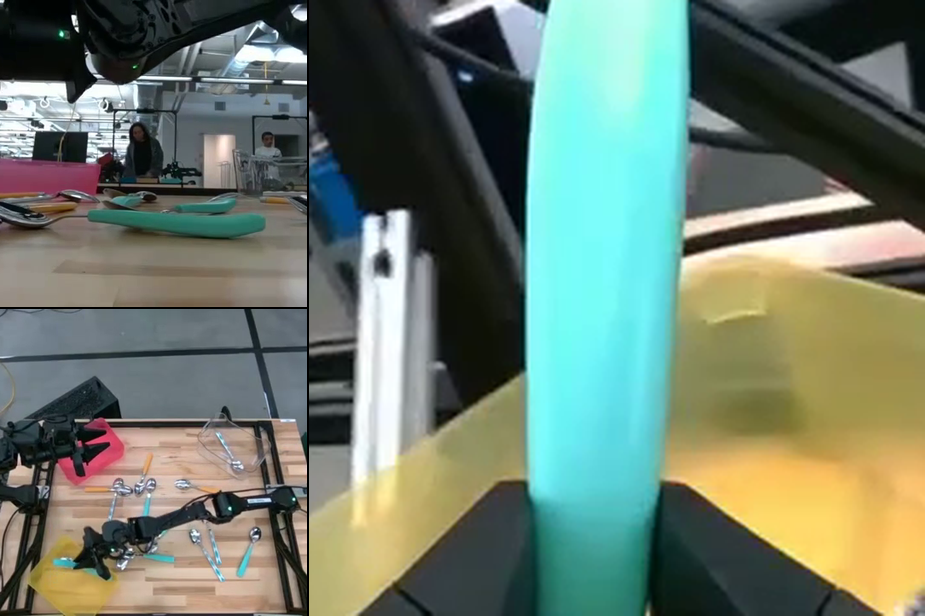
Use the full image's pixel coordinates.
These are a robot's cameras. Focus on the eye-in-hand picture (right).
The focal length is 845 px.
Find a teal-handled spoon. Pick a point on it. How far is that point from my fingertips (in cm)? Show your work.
Where the fingertips would meet: pixel (592, 519), depth ≈ 10.9 cm
Teal-handled spoon: pixel (606, 214), depth ≈ 9.2 cm
Ahead = object depth − fingertip depth = 9.2 − 10.9 = -1.7 cm
Right of the fingertips ≈ 0.0 cm
Down from the fingertips ≈ -3.6 cm
Total distance = √(ahead² + right² + down²) = √((-1.7)² + 0.0² + (-3.6)²) = 4.0 cm
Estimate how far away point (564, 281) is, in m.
0.09
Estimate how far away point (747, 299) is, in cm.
26.0
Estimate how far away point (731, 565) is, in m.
0.08
